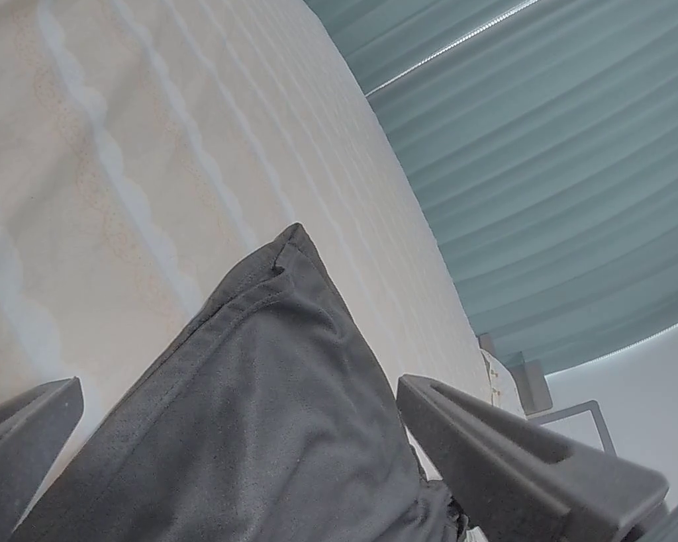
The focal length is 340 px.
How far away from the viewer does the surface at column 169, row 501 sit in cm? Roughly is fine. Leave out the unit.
11
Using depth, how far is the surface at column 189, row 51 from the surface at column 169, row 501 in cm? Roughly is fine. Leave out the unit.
30
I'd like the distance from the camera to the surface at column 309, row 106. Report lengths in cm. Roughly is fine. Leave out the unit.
47
